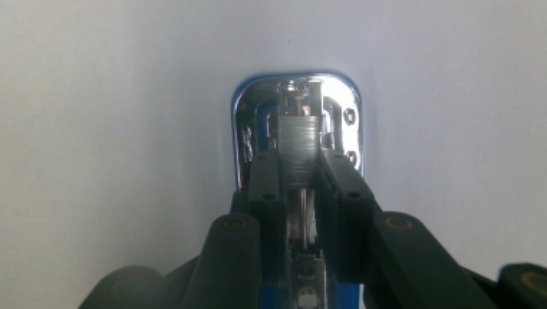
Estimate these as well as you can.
The distance from the camera to the spot at pixel 425,10 is 14 centimeters.
Along the camera's viewing axis, the spot at pixel 50,86 is 15 centimeters out.
Along the camera's viewing axis, the spot at pixel 115,7 is 14 centimeters out.
